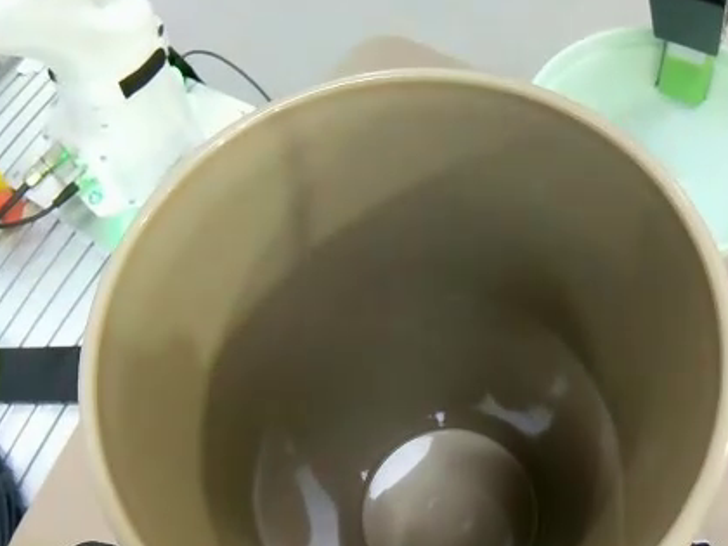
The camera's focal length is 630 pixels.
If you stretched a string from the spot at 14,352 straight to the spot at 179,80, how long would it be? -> ~0.338 m
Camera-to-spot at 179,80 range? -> ~0.633 m
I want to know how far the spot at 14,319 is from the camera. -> ~0.627 m
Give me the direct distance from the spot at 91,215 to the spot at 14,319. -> ~0.146 m
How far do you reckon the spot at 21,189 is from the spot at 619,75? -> ~0.614 m
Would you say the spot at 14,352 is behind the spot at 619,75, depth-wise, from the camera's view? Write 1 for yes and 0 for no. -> 1
